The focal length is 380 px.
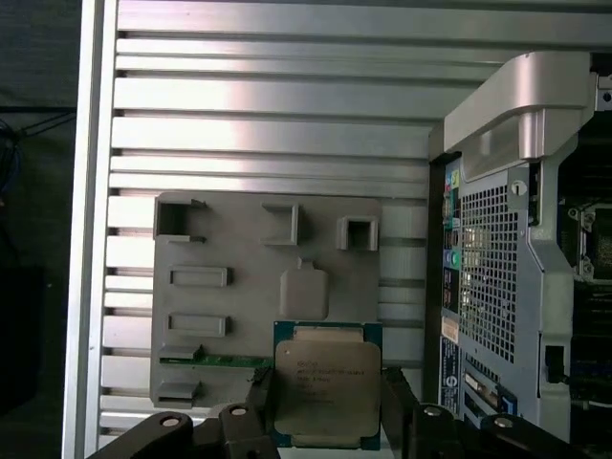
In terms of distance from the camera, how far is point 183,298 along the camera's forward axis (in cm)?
36.6

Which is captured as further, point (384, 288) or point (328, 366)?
point (384, 288)

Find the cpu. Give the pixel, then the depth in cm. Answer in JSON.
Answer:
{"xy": [328, 382], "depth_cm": 15.1}

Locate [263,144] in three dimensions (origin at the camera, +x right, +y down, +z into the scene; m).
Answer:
(-0.040, -0.087, 0.375)

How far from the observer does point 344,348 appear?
6.00 inches

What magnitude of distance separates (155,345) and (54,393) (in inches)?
44.19

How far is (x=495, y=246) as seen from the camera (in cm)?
25.5

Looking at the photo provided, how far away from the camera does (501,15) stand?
37.1 centimetres

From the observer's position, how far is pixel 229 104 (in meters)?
0.376

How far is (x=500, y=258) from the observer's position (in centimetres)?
24.9

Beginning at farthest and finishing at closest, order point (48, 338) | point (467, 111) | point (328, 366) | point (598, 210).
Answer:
1. point (48, 338)
2. point (598, 210)
3. point (467, 111)
4. point (328, 366)

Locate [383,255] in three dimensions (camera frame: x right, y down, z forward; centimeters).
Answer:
(7.8, 2.2, 37.1)

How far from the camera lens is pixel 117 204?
37.7 centimetres

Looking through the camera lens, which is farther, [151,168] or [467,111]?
[151,168]

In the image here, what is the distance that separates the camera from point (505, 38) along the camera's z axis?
1.216ft

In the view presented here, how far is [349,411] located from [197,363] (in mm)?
228

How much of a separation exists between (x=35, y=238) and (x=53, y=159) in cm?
26.2

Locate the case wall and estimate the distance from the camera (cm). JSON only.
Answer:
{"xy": [498, 258], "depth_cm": 25.0}

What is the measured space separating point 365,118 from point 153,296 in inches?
10.71
